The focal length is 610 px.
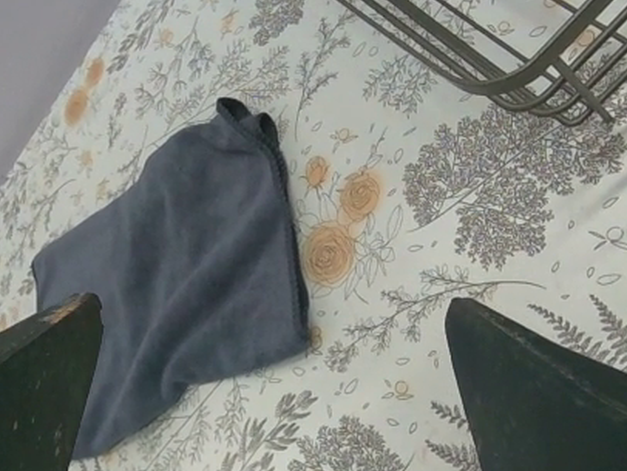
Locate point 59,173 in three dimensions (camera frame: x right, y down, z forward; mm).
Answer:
(-253, -61, 588)

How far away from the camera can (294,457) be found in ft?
1.196

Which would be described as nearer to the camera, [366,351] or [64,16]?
[366,351]

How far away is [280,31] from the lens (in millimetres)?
437

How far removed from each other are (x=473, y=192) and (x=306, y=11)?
0.619 feet

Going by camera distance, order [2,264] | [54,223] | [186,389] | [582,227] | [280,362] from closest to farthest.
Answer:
[582,227], [280,362], [186,389], [54,223], [2,264]

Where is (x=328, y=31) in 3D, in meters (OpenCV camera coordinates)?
(0.010, -0.138, 0.410)

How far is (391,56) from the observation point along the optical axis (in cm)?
37.5

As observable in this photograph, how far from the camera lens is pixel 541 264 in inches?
11.82

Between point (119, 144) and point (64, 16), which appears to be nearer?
point (119, 144)

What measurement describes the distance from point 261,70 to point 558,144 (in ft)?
0.727

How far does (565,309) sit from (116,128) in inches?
16.20

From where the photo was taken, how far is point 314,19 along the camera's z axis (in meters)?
0.420

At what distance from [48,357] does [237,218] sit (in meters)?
0.301

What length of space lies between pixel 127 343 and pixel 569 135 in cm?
33.9

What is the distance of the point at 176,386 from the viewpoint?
42.0 centimetres

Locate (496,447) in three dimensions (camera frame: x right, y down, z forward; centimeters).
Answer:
(3.6, 4.1, 11.9)

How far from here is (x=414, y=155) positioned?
353 millimetres

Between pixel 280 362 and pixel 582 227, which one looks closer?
pixel 582 227

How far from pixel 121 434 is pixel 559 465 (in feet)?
1.331

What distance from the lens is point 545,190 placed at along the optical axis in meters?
0.305

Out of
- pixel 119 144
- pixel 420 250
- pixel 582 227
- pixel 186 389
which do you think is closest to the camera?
pixel 582 227

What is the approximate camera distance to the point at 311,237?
0.387 m
